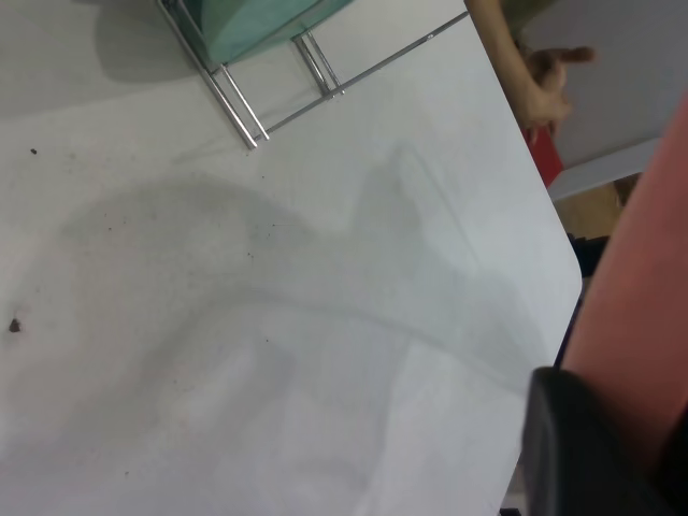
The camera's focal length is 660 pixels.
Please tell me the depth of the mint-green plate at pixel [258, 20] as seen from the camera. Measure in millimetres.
267mm
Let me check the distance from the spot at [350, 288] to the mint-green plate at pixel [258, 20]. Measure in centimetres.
15cm
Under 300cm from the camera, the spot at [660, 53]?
yes
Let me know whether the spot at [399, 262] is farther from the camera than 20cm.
yes
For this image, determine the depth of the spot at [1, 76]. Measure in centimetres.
23cm
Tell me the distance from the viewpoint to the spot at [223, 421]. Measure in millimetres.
271mm
